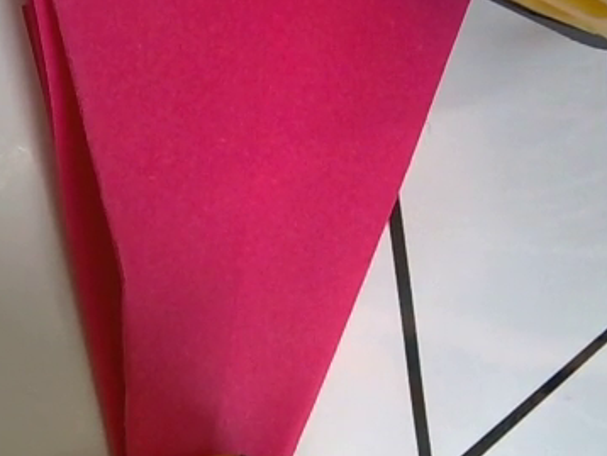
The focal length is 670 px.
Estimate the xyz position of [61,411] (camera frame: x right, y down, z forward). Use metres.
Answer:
(-0.029, 0.022, 0.077)

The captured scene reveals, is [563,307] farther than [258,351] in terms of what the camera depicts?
Yes

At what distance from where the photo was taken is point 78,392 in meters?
0.079

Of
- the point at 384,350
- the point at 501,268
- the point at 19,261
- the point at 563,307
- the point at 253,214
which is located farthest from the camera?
the point at 563,307

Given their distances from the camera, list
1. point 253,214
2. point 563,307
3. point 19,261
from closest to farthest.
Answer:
point 19,261
point 253,214
point 563,307

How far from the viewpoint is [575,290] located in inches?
6.97

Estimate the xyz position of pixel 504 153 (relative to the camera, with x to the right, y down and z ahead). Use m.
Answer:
(0.043, -0.016, 0.149)

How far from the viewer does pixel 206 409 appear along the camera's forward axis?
9.2 centimetres

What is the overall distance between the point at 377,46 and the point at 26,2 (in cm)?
5.9

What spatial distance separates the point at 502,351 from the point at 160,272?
9.4 cm

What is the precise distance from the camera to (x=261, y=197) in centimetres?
9.7

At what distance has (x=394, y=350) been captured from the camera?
0.123m

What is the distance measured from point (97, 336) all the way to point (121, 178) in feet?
0.064

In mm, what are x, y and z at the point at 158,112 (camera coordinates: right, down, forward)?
(-18, -15, 84)

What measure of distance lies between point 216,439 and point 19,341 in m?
0.033

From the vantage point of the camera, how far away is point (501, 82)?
14.6cm

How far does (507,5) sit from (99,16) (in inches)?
2.52

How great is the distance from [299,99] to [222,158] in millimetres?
17

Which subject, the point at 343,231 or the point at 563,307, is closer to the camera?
the point at 343,231

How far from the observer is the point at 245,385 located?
3.79 inches

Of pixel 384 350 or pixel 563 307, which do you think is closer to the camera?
pixel 384 350

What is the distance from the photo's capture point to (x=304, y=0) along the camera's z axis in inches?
3.96

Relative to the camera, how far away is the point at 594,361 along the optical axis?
188 mm
